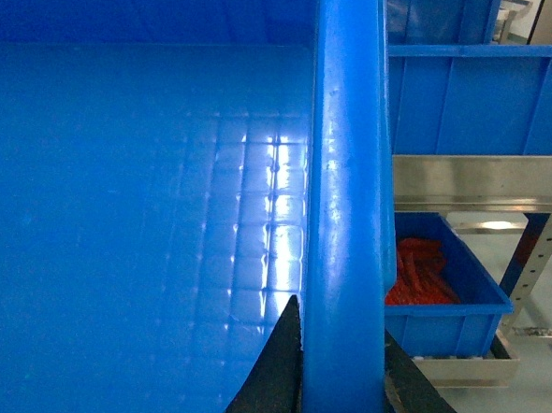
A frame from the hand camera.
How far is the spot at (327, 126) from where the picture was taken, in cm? About 9.1 cm from the camera.
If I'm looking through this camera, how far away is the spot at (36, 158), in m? The depth is 0.276 m.
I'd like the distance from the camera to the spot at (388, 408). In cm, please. I'd say 6.5 cm.
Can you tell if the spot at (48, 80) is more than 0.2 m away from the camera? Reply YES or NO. YES.
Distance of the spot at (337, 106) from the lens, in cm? The camera is 9.2 cm from the spot at (337, 106).
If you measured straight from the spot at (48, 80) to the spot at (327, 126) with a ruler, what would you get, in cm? The distance is about 29.4 cm.
